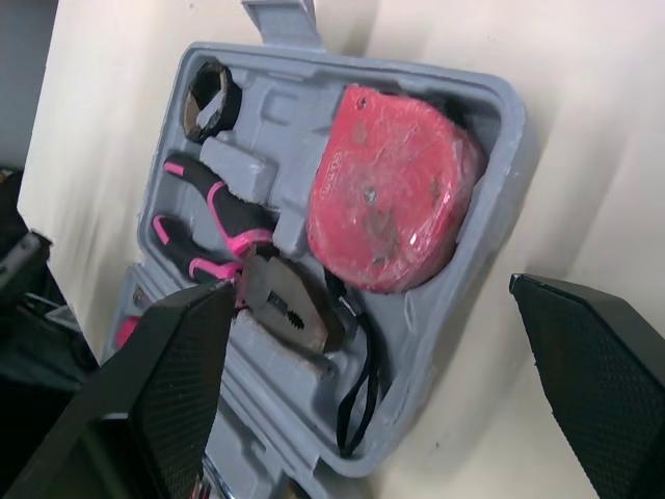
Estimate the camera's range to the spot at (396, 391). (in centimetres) I'd estimate 12.1 cm.
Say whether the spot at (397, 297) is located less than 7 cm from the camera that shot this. No
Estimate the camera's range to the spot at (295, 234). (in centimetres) Its depth is about 16.0 cm.
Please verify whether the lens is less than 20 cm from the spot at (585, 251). Yes
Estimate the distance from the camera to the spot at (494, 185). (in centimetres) That's 10.1 cm.
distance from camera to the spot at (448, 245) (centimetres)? It's roughly 10.6 cm from the lens.
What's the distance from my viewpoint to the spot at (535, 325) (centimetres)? Maybe 9.0 cm.
